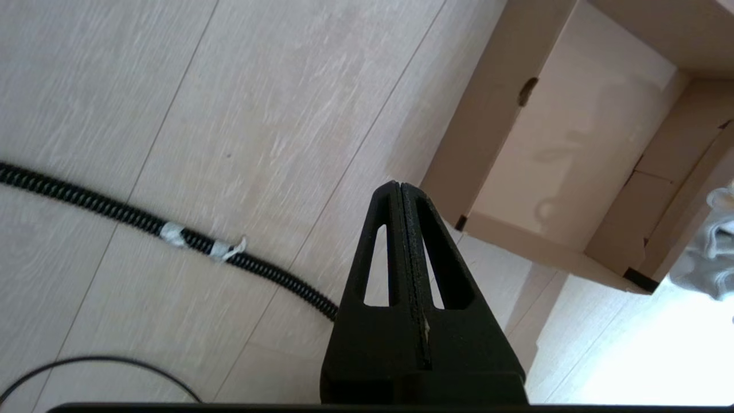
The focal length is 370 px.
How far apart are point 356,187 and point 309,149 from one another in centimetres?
7.5

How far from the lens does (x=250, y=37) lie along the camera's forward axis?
38.1 cm

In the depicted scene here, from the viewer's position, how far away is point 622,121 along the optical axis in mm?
523

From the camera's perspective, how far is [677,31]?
0.435 metres

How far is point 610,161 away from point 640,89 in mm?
104

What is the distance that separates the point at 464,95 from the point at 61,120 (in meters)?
0.435

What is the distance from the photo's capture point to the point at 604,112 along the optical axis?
510 millimetres

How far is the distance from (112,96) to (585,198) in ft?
2.037

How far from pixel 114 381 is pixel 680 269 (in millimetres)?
849

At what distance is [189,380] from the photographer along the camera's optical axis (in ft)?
1.692

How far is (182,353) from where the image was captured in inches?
19.62

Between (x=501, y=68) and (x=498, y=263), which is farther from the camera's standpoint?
(x=498, y=263)

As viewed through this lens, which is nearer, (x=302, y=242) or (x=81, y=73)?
(x=81, y=73)

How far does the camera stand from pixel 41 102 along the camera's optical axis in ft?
1.174

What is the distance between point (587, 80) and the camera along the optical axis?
48.6cm

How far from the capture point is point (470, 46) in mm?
439

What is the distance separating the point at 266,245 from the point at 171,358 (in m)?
0.207

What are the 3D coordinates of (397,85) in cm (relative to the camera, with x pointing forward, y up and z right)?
(43.6, 14.8, 3.6)

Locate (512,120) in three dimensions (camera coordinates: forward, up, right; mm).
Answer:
(353, 87, 139)

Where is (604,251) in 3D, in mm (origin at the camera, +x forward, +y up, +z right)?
(564, -60, 363)
